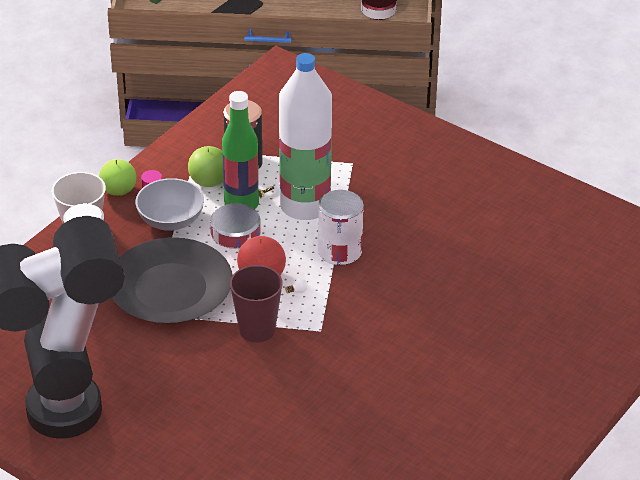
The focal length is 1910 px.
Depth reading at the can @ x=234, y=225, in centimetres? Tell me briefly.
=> Estimated at 322 cm.
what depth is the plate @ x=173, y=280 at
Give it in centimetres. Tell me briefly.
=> That's 316 cm.
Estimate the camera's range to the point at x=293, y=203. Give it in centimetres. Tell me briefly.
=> Close to 326 cm.
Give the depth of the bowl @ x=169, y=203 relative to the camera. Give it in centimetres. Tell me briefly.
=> It's roughly 330 cm from the lens.
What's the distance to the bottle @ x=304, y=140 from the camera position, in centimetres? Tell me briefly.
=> Roughly 316 cm.
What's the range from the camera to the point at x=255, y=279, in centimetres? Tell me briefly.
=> Depth: 306 cm.
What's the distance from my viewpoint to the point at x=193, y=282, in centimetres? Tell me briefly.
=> Around 316 cm.
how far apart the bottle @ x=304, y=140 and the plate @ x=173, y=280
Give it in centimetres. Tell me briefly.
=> That's roughly 32 cm.
